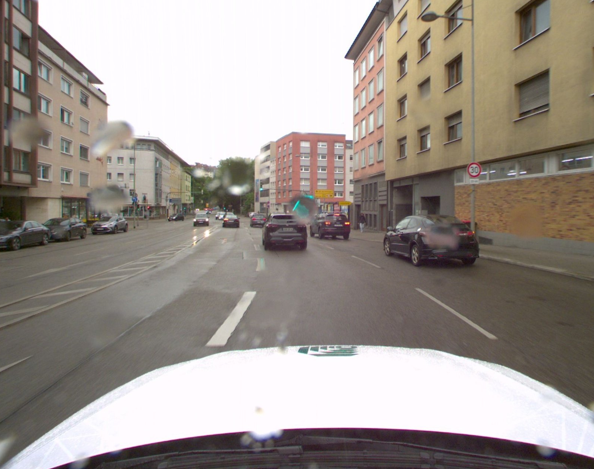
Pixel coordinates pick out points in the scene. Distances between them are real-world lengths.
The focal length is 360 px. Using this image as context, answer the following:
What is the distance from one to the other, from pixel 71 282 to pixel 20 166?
1014 inches

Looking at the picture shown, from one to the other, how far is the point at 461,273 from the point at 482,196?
8898mm

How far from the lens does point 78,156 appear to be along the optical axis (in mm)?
38088

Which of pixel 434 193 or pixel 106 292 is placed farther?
pixel 434 193

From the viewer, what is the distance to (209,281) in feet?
27.8

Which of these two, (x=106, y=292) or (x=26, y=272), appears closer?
(x=106, y=292)

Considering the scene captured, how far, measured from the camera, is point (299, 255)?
13.1 m

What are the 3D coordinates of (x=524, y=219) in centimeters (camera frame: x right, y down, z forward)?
(880, -57, 1326)

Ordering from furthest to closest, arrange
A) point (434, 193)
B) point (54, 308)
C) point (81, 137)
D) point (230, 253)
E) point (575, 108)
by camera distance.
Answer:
1. point (81, 137)
2. point (434, 193)
3. point (230, 253)
4. point (575, 108)
5. point (54, 308)

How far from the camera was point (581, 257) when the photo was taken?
10104 mm

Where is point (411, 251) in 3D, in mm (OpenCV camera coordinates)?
(3372, 467, 10310)

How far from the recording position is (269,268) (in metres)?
10.2

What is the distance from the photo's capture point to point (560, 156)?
11.6m

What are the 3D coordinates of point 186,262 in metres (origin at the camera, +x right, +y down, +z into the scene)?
(-3.45, 0.85, 11.85)

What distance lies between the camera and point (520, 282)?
7287mm

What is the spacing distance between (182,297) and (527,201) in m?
12.7

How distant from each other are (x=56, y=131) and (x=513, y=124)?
36.5m

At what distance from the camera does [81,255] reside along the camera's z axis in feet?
49.8

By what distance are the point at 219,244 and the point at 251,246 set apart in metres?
1.92

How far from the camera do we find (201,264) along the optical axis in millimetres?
11119

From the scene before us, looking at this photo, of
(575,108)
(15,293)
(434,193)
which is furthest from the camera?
(434,193)

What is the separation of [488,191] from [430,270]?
8465 mm

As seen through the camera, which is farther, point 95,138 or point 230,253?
point 95,138
